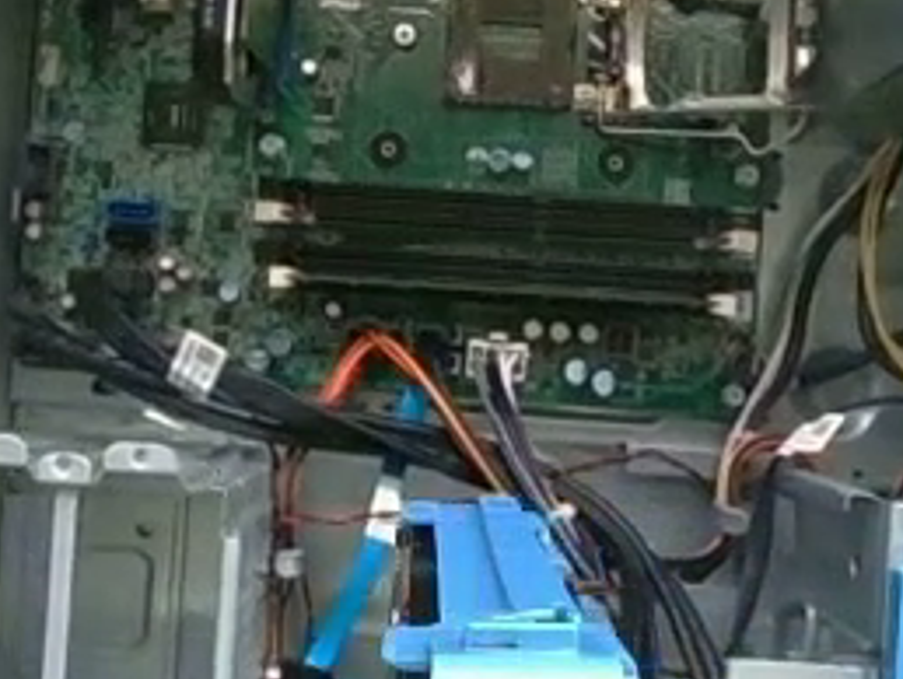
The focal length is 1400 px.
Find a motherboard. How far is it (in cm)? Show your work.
Location: (418, 47)
Endpoints: (43, 1), (802, 69)
Apparent span = sqrt((802 - 43)^2 + (69 - 1)^2) = 762 px
Physical span: about 24.7 cm
Distance from the camera = focal length * physical span / apparent span = 1400 * 24.7 / 762 = 45.4 cm
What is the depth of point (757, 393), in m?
0.443
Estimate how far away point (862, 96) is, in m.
0.383
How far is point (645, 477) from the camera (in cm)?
45.7
